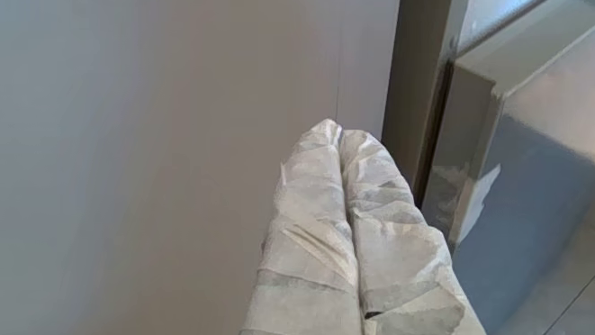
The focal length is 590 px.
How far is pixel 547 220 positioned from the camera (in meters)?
0.890

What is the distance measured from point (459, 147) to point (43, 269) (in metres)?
0.370

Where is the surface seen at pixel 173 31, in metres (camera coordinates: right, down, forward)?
(-0.065, -0.071, 0.306)

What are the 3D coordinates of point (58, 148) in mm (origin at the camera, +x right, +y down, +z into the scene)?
(-120, -10, 293)

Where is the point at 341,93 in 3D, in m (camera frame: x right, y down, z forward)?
(0.033, -0.058, 0.457)

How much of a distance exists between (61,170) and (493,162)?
0.383 m

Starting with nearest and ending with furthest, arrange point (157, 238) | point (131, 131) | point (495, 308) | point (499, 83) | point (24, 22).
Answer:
point (24, 22) → point (131, 131) → point (157, 238) → point (499, 83) → point (495, 308)

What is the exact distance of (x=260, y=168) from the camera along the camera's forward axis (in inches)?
17.03

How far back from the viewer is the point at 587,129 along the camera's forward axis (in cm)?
74.8

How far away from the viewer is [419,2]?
48.0cm

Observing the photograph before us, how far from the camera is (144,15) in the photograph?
0.288 metres

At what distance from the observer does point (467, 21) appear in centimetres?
49.9

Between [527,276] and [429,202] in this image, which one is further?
[527,276]

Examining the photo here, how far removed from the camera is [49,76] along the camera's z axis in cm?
26.9

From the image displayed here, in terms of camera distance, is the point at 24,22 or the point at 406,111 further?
the point at 406,111

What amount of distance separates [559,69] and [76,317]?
44.8cm

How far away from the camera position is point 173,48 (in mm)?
312

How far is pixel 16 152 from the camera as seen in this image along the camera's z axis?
0.910 feet

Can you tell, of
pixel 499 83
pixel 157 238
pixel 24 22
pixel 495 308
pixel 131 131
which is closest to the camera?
pixel 24 22

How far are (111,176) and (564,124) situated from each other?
0.511 m

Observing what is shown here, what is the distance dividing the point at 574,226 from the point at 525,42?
0.726 meters

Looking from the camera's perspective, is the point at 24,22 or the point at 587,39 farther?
the point at 587,39

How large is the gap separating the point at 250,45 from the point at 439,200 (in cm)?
31.9
